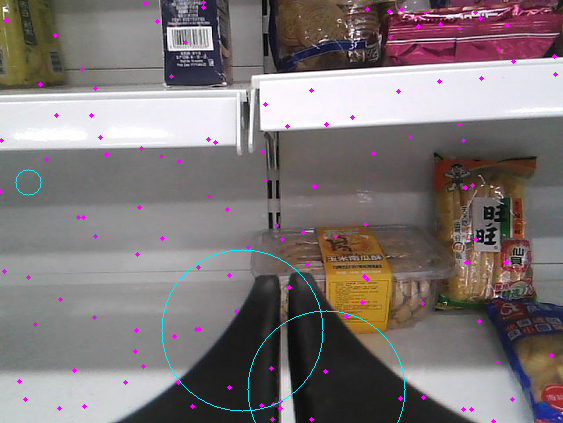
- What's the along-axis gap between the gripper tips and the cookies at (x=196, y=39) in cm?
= 22.2
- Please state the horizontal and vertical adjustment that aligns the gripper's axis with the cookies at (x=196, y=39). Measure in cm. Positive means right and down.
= (-5.5, -6.5)
